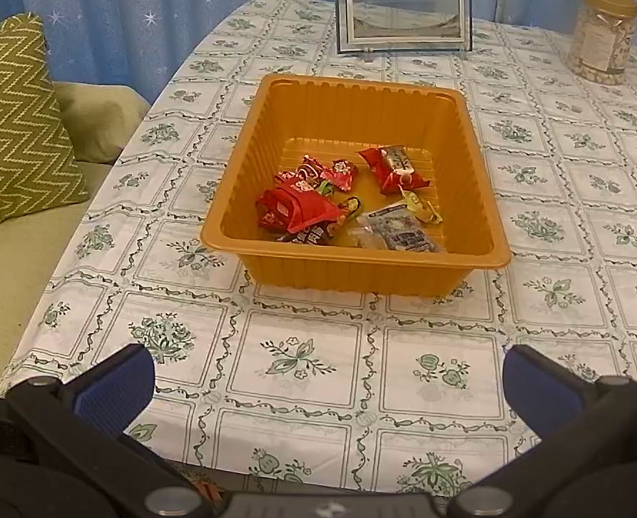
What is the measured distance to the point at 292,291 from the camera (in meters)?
0.416

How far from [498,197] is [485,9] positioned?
60.6 cm

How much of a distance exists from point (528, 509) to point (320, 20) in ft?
3.009

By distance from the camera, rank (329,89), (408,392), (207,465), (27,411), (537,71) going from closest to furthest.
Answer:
(27,411) → (207,465) → (408,392) → (329,89) → (537,71)

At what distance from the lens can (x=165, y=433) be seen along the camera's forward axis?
12.72 inches

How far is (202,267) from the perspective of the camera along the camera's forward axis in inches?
16.95

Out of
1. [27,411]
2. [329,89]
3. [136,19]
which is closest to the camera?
[27,411]

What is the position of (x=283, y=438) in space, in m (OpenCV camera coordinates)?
(-0.022, 0.114, 0.325)

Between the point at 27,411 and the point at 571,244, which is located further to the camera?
the point at 571,244

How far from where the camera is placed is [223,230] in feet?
1.231

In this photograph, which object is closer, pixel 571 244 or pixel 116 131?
pixel 571 244

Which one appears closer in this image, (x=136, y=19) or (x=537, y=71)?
(x=537, y=71)

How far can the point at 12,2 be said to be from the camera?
1023 millimetres

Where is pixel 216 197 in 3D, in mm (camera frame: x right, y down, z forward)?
(-77, -45, 393)

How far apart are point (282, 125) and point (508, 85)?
0.353m

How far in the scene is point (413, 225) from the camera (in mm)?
440

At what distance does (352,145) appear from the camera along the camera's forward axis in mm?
566

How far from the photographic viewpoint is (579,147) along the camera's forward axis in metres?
0.586

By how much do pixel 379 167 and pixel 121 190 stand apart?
25.7 centimetres

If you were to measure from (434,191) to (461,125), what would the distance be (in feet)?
0.234

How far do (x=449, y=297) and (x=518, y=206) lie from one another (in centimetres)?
15.5

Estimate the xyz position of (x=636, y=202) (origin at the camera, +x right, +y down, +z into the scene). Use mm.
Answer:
(353, -58, 513)

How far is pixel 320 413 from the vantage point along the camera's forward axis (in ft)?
1.111
